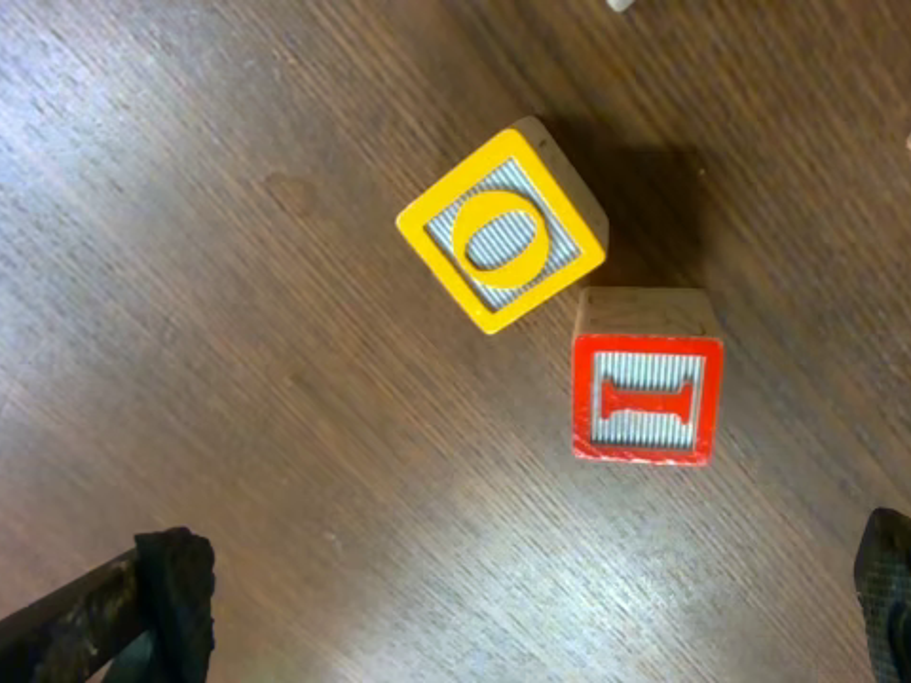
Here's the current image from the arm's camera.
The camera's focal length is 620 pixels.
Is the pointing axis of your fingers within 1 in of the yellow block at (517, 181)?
no
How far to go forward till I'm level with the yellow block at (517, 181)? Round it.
Roughly 5 cm.
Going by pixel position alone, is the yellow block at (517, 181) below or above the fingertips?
Above.
